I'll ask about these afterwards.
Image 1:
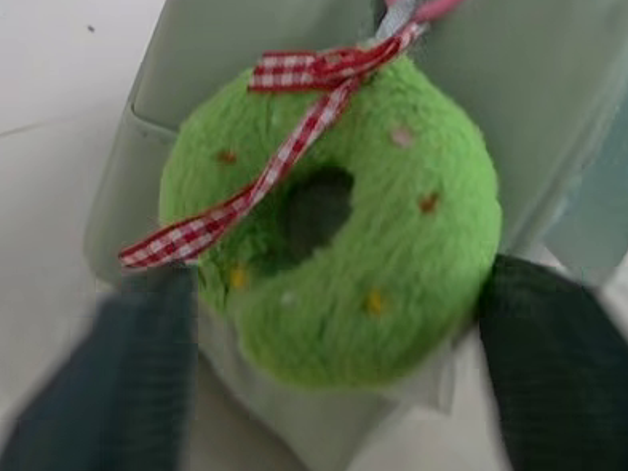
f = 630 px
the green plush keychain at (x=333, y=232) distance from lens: 106 millimeters
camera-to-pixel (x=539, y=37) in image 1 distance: 114 millimeters
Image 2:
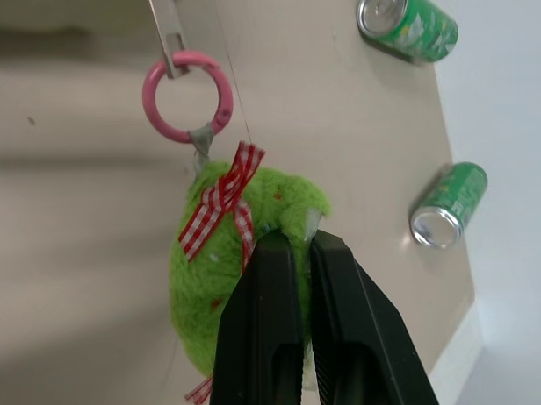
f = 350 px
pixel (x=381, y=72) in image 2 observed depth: 408 millimeters
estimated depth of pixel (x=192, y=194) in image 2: 105 millimeters
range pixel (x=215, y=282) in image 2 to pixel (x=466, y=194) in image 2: 437 millimeters
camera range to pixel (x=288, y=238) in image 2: 88 millimeters
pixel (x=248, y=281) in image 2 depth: 73 millimeters
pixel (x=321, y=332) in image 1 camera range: 95 millimeters
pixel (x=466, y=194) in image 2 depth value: 444 millimeters
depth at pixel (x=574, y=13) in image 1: 111 millimeters
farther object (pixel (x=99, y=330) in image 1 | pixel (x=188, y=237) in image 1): pixel (x=188, y=237) in image 1
